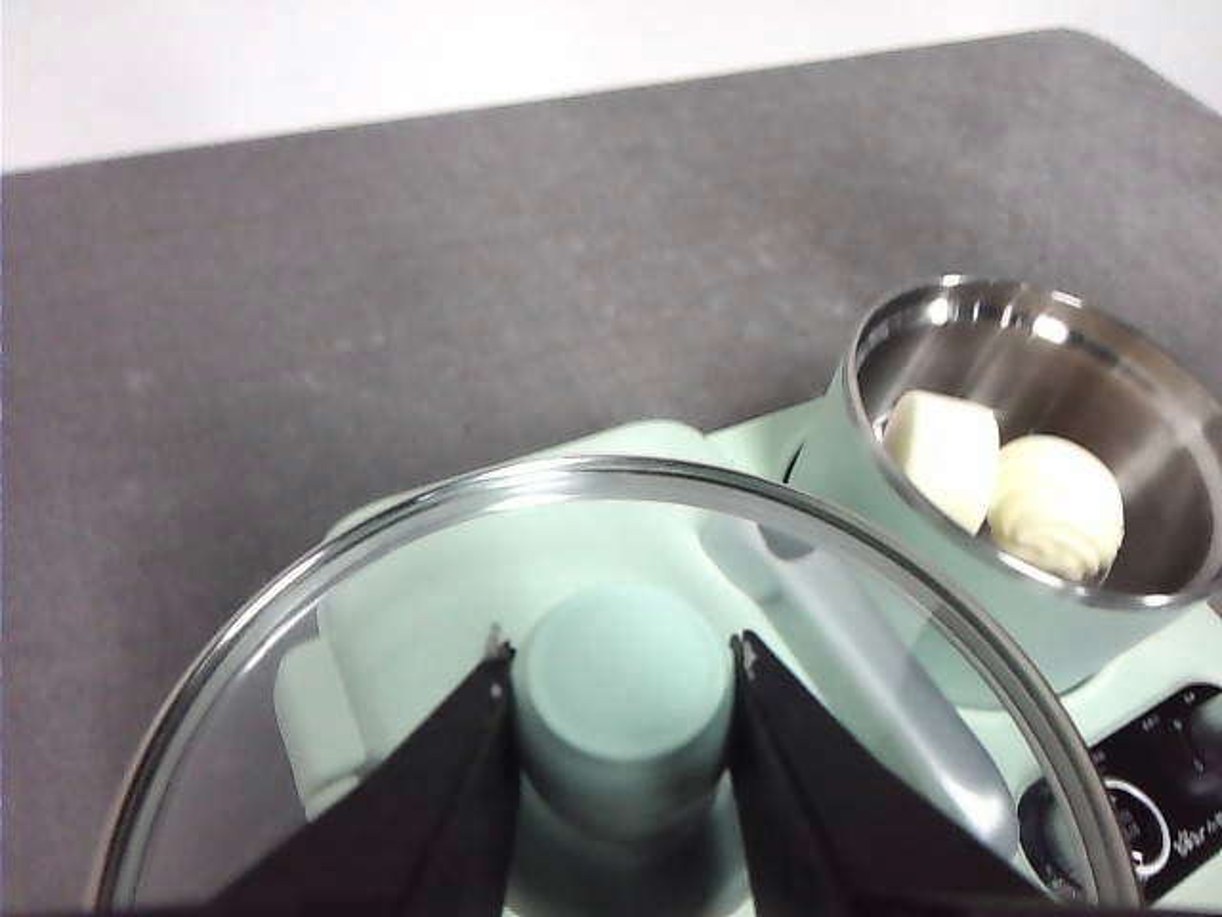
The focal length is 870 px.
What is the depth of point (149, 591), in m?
0.373
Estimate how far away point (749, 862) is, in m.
0.109
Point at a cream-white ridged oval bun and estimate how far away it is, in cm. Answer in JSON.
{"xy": [1058, 505], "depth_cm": 32.4}
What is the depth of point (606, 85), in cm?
69.0
